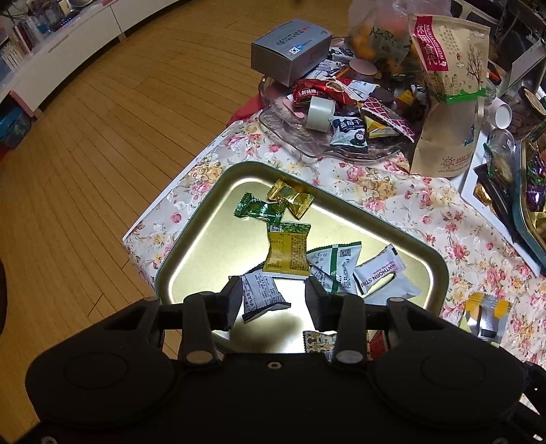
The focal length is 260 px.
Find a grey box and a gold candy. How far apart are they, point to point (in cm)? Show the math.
Grey box: at (287, 53), depth ≈ 29.9 cm
Gold candy: at (298, 202), depth ≈ 30.1 cm
Gap in the image plane ≈ 21.3 cm
Depth gap = 30.1 − 29.9 = 0.2 cm
Total distance = √(gap in the image plane² + depth gap²) = √(21.3² + 0.2²) = 21.3 cm
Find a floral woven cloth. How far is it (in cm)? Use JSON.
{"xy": [425, 207], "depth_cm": 29.6}
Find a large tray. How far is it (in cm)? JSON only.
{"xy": [218, 245], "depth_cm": 28.9}
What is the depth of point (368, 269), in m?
0.270
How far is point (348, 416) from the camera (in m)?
0.040
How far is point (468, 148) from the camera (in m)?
0.279
